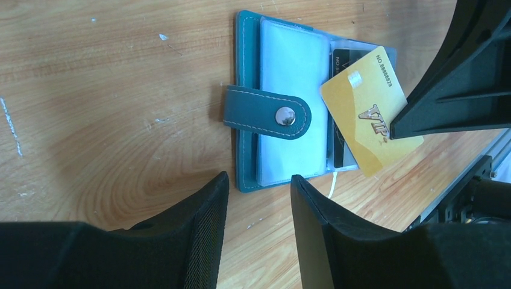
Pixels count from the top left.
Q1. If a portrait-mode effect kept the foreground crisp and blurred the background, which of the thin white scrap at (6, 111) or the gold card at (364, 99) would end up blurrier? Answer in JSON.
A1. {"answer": "the gold card"}

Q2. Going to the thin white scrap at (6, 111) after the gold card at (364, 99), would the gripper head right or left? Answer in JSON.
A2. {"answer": "left"}

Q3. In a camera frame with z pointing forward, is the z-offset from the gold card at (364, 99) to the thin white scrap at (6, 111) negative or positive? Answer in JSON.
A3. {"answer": "negative"}

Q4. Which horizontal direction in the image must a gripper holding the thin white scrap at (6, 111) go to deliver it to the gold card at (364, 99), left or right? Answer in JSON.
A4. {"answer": "right"}

